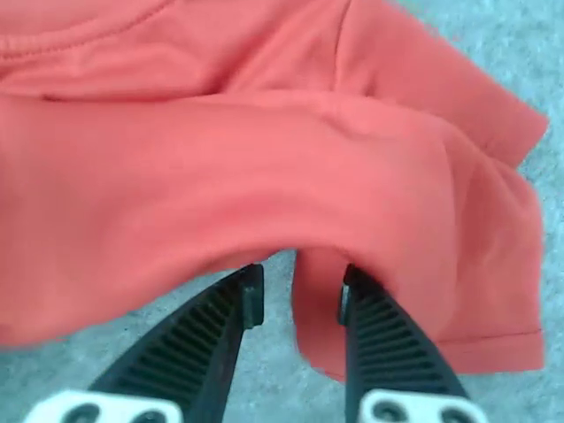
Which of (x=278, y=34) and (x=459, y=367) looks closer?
(x=278, y=34)

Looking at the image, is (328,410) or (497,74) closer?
(497,74)

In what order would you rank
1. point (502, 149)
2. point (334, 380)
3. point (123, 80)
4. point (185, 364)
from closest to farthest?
point (185, 364), point (123, 80), point (502, 149), point (334, 380)

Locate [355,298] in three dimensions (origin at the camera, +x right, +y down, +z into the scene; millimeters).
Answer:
(21, 25, 113)

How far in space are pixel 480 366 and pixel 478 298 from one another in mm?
32

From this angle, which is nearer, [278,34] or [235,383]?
[278,34]

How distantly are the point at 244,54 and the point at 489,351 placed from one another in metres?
0.163

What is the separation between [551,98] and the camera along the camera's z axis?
6.74 inches

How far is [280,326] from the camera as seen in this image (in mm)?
178

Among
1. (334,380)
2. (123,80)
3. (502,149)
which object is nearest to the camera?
(123,80)

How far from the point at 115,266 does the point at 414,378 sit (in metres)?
0.108

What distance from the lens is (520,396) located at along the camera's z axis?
199 mm

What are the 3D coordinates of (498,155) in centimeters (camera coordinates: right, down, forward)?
(9.0, -2.3, 16.5)

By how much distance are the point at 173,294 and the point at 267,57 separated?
0.099 meters

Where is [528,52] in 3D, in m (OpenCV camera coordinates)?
(0.104, -0.067, 0.167)

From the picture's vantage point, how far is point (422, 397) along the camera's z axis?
7.5cm

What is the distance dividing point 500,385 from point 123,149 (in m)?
0.204

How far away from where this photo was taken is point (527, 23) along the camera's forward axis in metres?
0.164

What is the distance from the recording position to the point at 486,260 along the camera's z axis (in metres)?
0.169

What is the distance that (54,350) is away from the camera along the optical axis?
17.0 centimetres

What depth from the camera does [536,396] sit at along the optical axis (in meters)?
0.201

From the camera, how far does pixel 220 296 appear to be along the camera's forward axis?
11.2cm

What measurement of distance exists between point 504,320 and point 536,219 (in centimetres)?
4.7
